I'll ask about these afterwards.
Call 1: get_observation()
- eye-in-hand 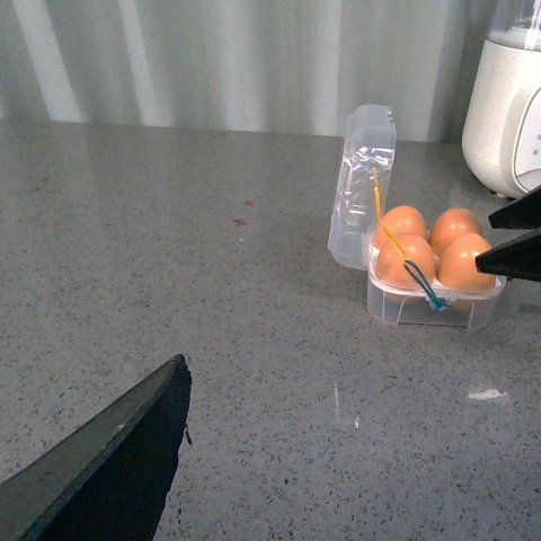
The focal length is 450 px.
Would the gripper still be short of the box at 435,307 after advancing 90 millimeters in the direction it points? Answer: yes
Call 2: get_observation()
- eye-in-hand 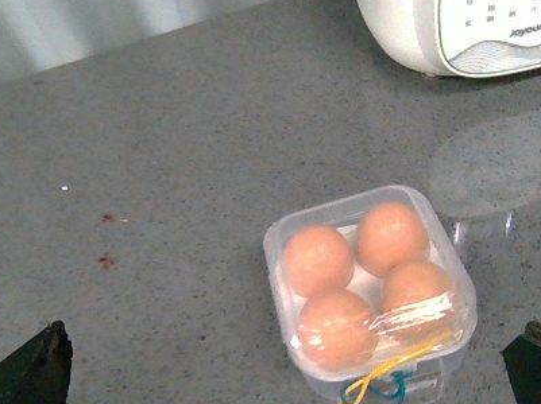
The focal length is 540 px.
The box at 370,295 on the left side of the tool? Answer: no
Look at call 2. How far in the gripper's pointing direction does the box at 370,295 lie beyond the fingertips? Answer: 150 millimeters
